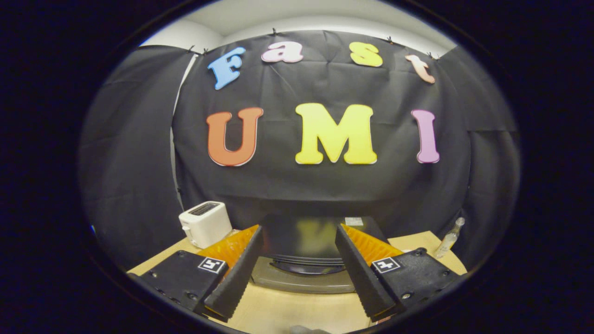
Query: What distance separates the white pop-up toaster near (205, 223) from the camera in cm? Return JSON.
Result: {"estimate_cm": 41.8}
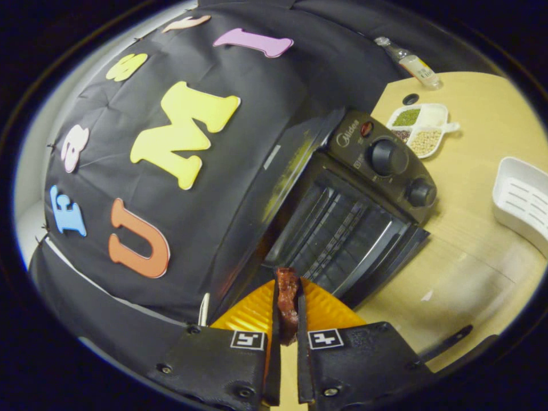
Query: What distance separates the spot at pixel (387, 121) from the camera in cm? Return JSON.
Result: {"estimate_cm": 35.1}
